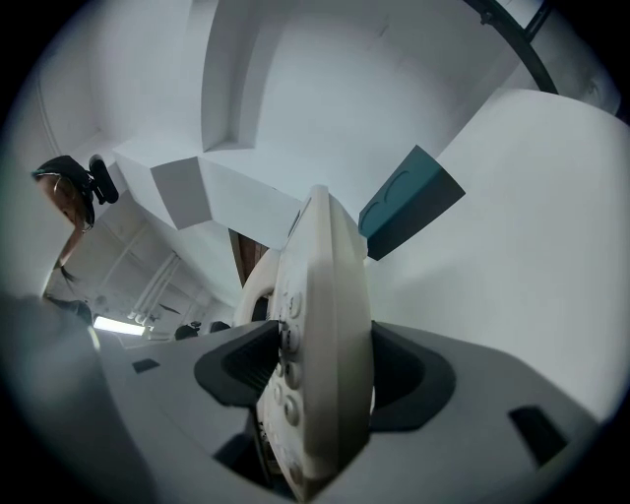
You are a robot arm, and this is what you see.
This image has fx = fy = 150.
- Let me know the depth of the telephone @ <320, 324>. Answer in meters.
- about 0.068 meters
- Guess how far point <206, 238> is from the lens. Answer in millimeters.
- about 1121 millimeters
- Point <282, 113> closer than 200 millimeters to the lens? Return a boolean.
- false
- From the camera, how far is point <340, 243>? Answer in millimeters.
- about 100 millimeters
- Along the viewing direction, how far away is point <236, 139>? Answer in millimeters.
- about 526 millimeters
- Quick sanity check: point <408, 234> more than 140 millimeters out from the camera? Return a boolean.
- true
